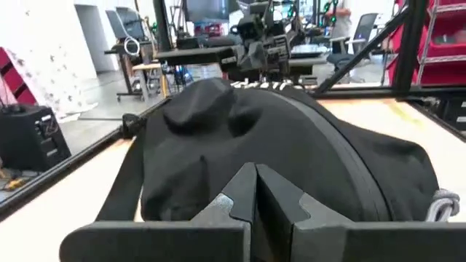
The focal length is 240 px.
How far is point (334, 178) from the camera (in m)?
0.14
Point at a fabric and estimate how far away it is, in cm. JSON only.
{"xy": [264, 127], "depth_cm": 19.2}
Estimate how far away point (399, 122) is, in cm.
54.0
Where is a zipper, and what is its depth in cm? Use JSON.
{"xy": [371, 199], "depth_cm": 13.1}
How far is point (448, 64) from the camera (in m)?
2.09
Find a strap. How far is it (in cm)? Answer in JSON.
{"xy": [120, 204], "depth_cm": 35.2}
